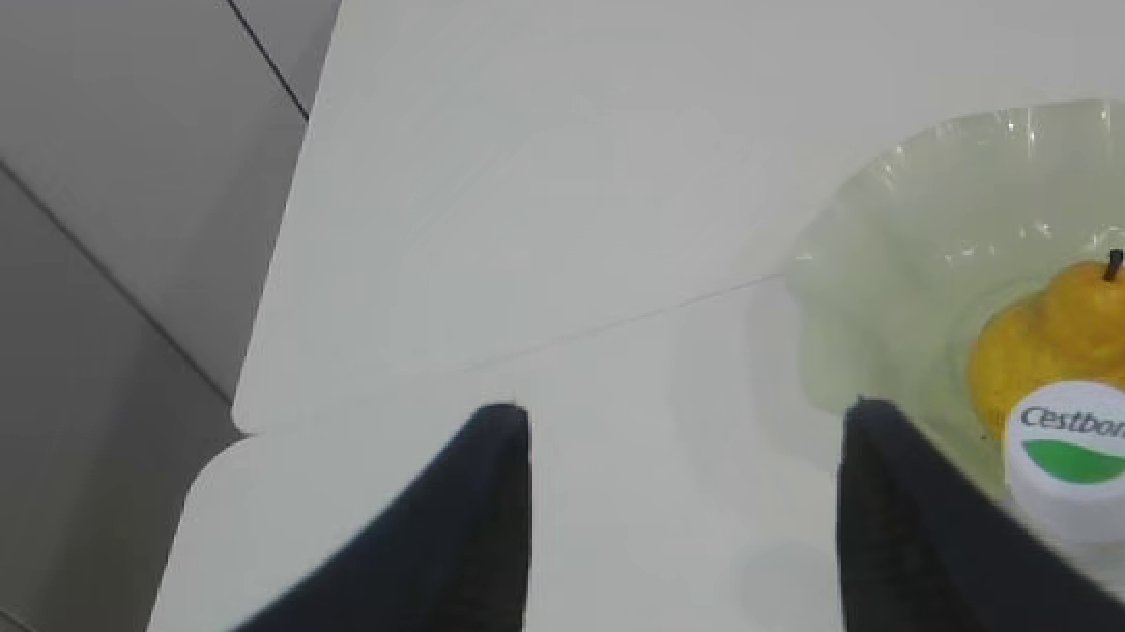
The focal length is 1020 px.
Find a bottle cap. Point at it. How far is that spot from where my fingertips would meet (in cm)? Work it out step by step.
Where the fingertips would meet: at (683, 475), depth ≈ 12.0 cm
Bottle cap: at (1084, 446), depth ≈ 21.5 cm
Forward = object depth - fingertip depth = 21.5 - 12.0 = 9.5 cm
Right of the fingertips ≈ 8.6 cm
Down from the fingertips ≈ 1.8 cm
Distance = √(forward² + right² + down²) = √(9.5² + 8.6² + 1.8²) = 12.9 cm
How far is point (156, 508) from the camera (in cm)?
120.6
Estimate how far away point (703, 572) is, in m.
0.42
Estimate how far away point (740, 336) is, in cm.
50.8
